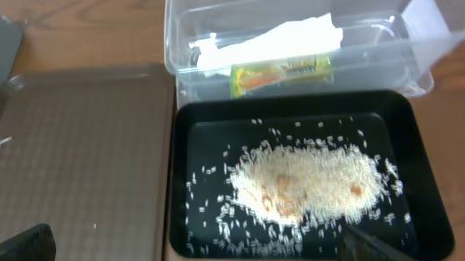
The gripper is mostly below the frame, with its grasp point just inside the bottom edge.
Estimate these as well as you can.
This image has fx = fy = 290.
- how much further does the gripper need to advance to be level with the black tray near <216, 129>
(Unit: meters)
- 0.291 meters.
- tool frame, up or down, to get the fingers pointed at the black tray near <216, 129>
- Down.
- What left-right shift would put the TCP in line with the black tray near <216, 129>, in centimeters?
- 3.0 centimeters right.
